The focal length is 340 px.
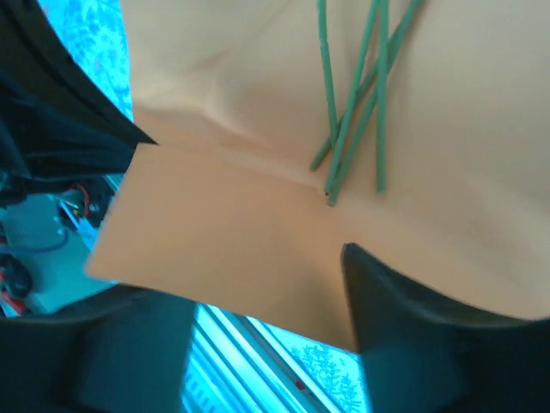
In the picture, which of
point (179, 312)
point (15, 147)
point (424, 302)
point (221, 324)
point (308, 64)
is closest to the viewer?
point (424, 302)

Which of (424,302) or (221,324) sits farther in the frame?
(221,324)

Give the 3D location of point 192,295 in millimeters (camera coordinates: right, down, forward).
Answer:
(-31, 33, 124)

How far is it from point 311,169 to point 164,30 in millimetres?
222

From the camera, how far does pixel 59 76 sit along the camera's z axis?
0.571 feet

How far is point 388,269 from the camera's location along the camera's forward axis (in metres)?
0.108

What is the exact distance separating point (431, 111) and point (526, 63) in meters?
0.049

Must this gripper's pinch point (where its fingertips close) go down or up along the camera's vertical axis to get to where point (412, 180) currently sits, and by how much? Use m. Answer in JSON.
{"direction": "up", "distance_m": 0.035}

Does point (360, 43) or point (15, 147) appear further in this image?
point (360, 43)

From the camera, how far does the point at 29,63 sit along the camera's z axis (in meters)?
0.158

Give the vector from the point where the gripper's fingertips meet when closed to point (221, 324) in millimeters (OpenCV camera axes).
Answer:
(-55, 104, 197)

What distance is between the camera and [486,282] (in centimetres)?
19.6

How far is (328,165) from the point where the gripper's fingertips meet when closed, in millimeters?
116

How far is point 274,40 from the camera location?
263 mm

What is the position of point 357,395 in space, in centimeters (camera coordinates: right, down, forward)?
(6.2, 14.5, 25.7)

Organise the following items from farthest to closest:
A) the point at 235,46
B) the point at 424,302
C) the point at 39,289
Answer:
the point at 39,289 > the point at 235,46 > the point at 424,302

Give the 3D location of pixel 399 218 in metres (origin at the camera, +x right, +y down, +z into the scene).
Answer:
(0.081, 0.009, 0.222)

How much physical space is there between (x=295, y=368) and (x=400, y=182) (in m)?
0.186

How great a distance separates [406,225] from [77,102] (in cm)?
20.8

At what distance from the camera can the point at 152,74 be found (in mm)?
361

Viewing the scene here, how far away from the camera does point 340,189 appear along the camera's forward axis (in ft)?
0.802

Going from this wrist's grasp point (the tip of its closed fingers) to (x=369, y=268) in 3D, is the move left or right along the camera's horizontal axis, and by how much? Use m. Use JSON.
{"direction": "right", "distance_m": 0.033}

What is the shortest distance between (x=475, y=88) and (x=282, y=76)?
135mm

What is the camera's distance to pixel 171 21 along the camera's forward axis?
1.091ft

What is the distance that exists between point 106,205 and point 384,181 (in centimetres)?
36.8

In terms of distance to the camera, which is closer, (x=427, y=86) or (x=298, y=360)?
(x=427, y=86)

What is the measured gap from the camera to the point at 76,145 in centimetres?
20.0
